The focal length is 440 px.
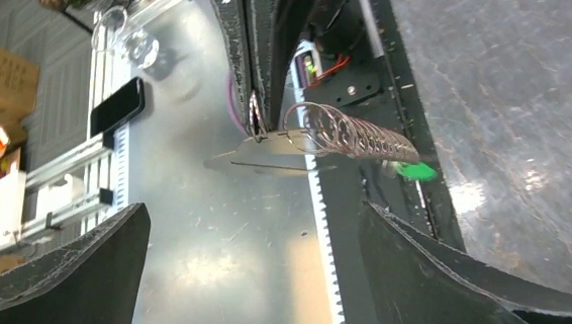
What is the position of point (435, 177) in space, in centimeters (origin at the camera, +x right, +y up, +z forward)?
(15.6, -1.6, 47.0)

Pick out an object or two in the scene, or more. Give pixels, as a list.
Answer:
- green key (414,171)
- keyring (347,134)

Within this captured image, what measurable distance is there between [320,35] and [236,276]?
1.052ft

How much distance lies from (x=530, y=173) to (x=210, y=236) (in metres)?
0.395

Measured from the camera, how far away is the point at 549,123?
43.7 centimetres

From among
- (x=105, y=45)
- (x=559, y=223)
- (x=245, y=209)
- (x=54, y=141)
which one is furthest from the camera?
(x=54, y=141)

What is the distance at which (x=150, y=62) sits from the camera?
0.794 m

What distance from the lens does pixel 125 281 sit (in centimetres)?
11.9

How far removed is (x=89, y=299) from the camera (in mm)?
93

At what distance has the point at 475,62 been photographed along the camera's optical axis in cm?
49.2

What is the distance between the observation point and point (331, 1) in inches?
18.52

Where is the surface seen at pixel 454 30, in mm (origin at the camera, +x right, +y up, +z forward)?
(194, 152, 516)

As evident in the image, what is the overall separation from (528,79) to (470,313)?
17.93 inches

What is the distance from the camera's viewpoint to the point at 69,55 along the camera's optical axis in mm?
2677

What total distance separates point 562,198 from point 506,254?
71mm

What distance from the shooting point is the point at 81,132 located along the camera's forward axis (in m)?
2.327

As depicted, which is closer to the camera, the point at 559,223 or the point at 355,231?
the point at 559,223

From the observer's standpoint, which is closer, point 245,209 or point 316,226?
point 316,226
